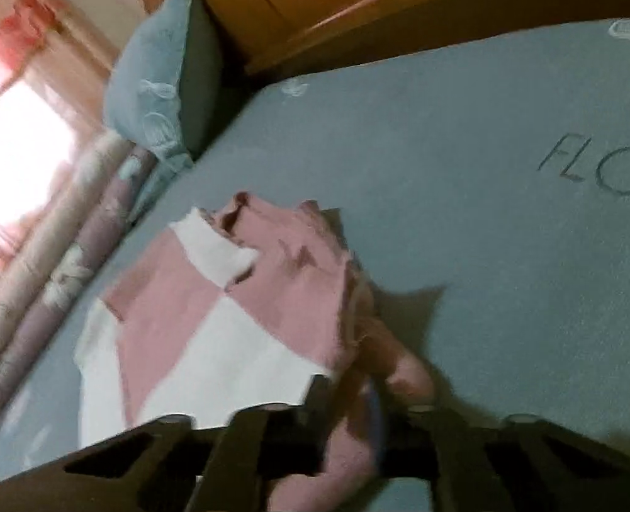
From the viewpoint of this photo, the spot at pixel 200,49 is 81.8 centimeters away.
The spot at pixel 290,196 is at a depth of 37.9 centimeters.
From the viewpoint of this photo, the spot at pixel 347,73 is 52.8 centimeters away.
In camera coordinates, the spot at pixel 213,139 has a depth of 92.1 centimeters.
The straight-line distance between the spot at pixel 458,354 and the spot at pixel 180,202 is 64.3 centimeters.
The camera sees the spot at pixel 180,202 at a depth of 72.8 centimeters.
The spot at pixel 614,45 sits 19.7 centimeters from the camera.
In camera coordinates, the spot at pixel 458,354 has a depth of 15.6 centimeters.
